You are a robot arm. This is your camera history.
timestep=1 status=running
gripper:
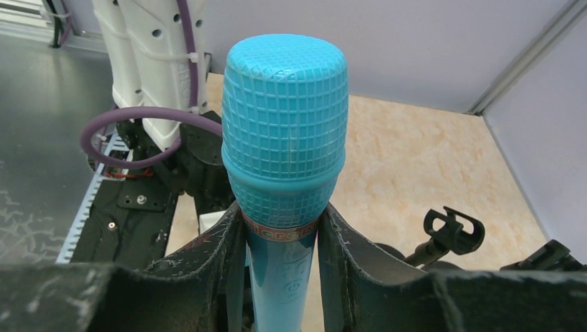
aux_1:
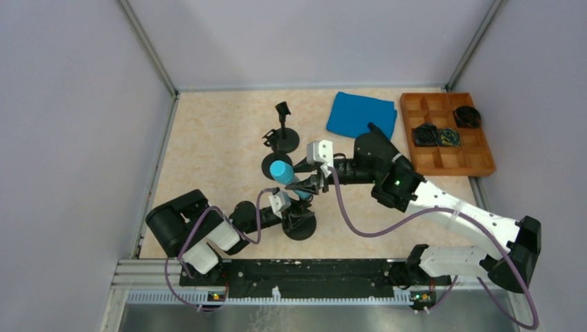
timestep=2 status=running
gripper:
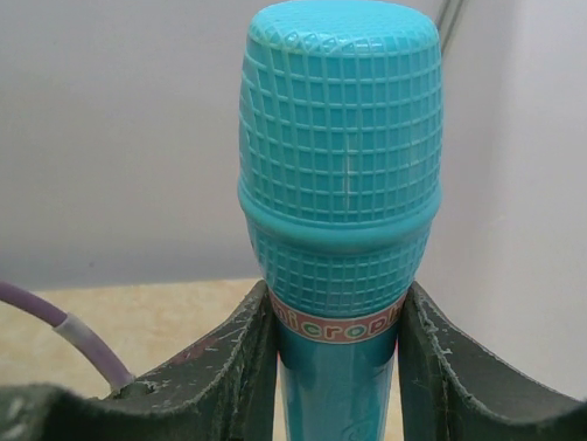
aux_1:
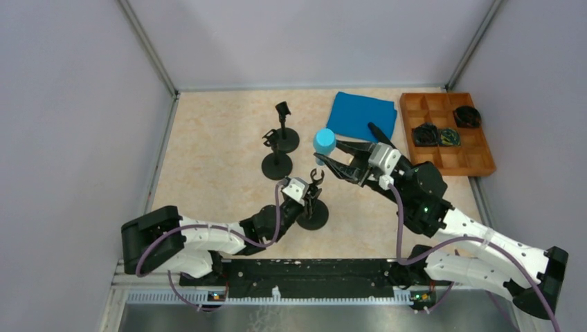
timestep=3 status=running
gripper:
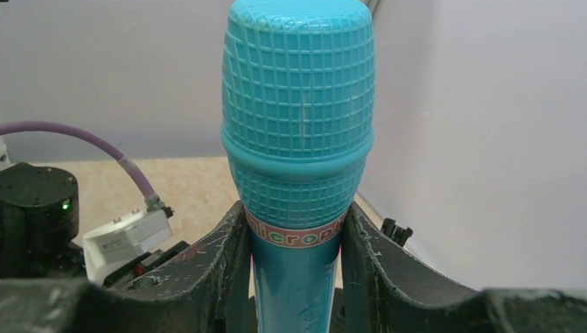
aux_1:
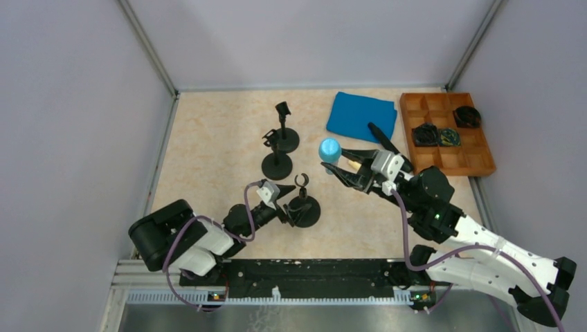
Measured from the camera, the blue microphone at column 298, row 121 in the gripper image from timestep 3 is 3.6 inches away.
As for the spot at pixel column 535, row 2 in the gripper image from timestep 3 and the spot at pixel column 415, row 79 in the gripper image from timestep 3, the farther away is the spot at pixel column 415, row 79 in the gripper image from timestep 3.
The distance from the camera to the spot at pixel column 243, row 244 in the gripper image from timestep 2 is 36.9 inches.
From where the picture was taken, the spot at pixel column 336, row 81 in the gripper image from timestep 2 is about 3.3 inches away.
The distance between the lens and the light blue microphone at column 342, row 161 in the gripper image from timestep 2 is 3.6 inches.
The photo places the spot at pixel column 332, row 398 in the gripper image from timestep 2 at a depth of 5.1 inches.
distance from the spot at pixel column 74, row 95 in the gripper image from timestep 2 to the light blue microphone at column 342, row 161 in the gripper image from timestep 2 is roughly 26.9 inches
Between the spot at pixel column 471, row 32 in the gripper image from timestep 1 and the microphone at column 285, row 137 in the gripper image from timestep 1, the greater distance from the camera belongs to the spot at pixel column 471, row 32 in the gripper image from timestep 1.
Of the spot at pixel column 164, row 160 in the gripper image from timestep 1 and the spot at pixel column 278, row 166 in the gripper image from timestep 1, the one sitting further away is the spot at pixel column 164, row 160 in the gripper image from timestep 1.
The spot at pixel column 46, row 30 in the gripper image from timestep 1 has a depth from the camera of 24.3 inches.
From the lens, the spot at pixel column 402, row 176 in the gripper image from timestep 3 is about 34.0 inches away.
